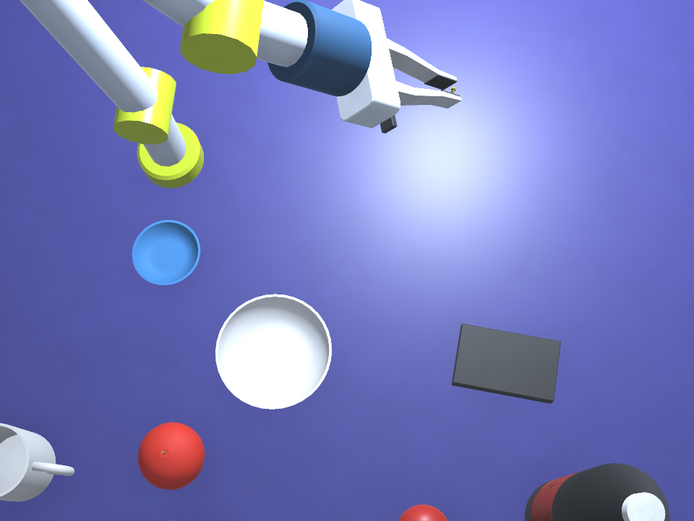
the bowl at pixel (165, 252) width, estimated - 8.3 cm
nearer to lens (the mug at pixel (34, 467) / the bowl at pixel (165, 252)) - the mug
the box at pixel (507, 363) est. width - 7.4 cm
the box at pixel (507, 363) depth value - 102.4 cm
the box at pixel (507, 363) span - 11.8 cm
